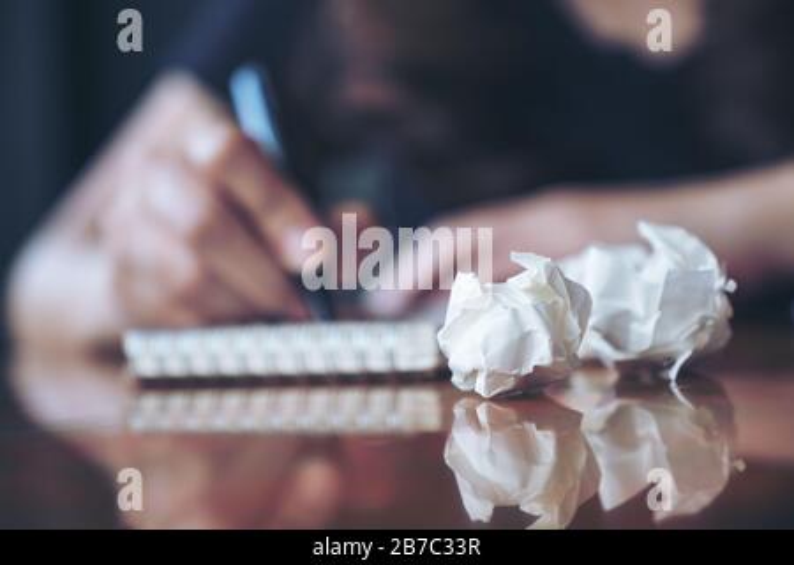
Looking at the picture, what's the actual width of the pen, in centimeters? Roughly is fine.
My estimate is 1 centimetre.

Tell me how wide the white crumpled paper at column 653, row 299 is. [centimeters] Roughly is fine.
I'd put it at 6 centimetres.

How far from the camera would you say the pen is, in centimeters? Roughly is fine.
Around 82 centimetres.

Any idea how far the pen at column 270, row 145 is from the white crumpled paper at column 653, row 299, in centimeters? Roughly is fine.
That's roughly 30 centimetres.

